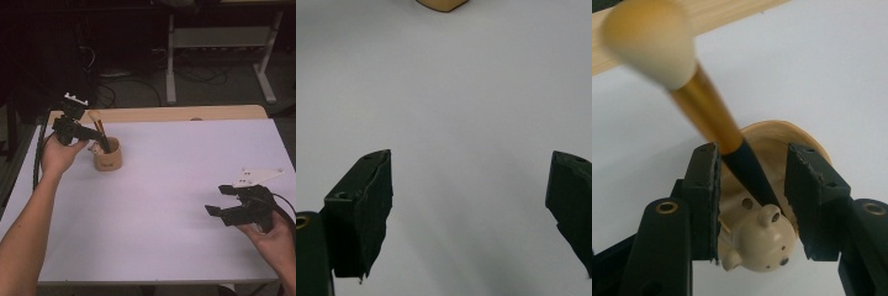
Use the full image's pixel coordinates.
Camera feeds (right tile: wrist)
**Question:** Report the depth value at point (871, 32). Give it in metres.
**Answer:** 0.313 m

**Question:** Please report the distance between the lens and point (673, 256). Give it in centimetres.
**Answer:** 5.5 cm

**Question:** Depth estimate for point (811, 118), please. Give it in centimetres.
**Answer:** 26.0 cm

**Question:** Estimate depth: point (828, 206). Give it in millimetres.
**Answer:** 77 mm

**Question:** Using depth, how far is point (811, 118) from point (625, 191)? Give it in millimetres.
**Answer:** 178 mm

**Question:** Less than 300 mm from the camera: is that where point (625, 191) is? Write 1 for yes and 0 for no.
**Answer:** 1

